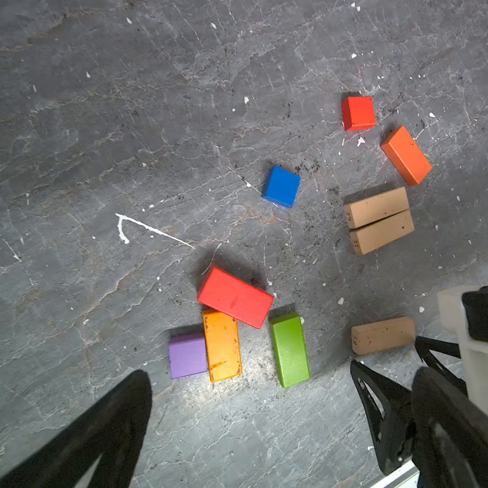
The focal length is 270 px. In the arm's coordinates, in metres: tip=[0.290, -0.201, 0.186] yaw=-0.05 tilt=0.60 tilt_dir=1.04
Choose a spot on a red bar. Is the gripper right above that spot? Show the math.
Red bar: pixel (225, 293)
Where the gripper would land: (228, 305)
Offset right in the image ≈ -0.003 m
Offset up in the image ≈ 0.009 m
Image right, in the arm's axes = (cos(yaw), sin(yaw)) = (cos(-0.05), sin(-0.05)) = (0.999, -0.050)
Image up, in the arm's axes = (-sin(yaw), cos(yaw)) = (0.050, 0.999)
Move = offset right * image right + offset up * image up = -0.003 * (0.999, -0.050) + 0.009 * (0.050, 0.999) = (-0.003, 0.009) m
Target = tip + move = (0.290, -0.201) + (-0.003, 0.009) = (0.287, -0.192) m
Length of the move = sqrt((-0.003)^2 + 0.009^2) = 0.009 m
Lined up (within 0.02 m)? 0.009 < 0.02, so yes
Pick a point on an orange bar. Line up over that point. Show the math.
Orange bar: pixel (222, 341)
Where the gripper would land: (228, 305)
Offset right in the image ≈ -0.003 m
Offset up in the image ≈ -0.033 m
Image right, in the arm's axes = (cos(yaw), sin(yaw)) = (cos(-0.05), sin(-0.05)) = (0.999, -0.050)
Image up, in the arm's axes = (-sin(yaw), cos(yaw)) = (0.050, 0.999)
Move = offset right * image right + offset up * image up = -0.003 * (0.999, -0.050) + (-0.033) * (0.050, 0.999) = (-0.005, -0.033) m
Target = tip + move = (0.290, -0.201) + (-0.005, -0.033) = (0.285, -0.234) m
Length of the move = sqrt((-0.005)^2 + (-0.033)^2) = 0.033 m
Lined up before moving (within 0.02 m)? 0.033 >= 0.02, so no
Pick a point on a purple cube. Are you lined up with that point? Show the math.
Purple cube: pixel (187, 346)
Where the gripper would land: (228, 305)
Offset right in the image ≈ -0.033 m
Offset up in the image ≈ -0.035 m
Image right, in the arm's axes = (cos(yaw), sin(yaw)) = (cos(-0.05), sin(-0.05)) = (0.999, -0.050)
Image up, in the arm's axes = (-sin(yaw), cos(yaw)) = (0.050, 0.999)
Move = offset right * image right + offset up * image up = -0.033 * (0.999, -0.050) + (-0.035) * (0.050, 0.999) = (-0.035, -0.033) m
Target = tip + move = (0.290, -0.201) + (-0.035, -0.033) = (0.255, -0.234) m
Length of the move = sqrt((-0.035)^2 + (-0.033)^2) = 0.048 m
Lined up (within 0.02 m)? 0.048 >= 0.02, so no
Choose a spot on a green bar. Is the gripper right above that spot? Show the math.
Green bar: pixel (287, 326)
Where the gripper would land: (228, 305)
Offset right in the image ≈ 0.059 m
Offset up in the image ≈ -0.026 m
Image right, in the arm's axes = (cos(yaw), sin(yaw)) = (cos(-0.05), sin(-0.05)) = (0.999, -0.050)
Image up, in the arm's axes = (-sin(yaw), cos(yaw)) = (0.050, 0.999)
Move = offset right * image right + offset up * image up = 0.059 * (0.999, -0.050) + (-0.026) * (0.050, 0.999) = (0.058, -0.029) m
Target = tip + move = (0.290, -0.201) + (0.058, -0.029) = (0.348, -0.230) m
Length of the move = sqrt(0.058^2 + (-0.029)^2) = 0.065 m
Lined up (within 0.02 m)? 0.065 >= 0.02, so no
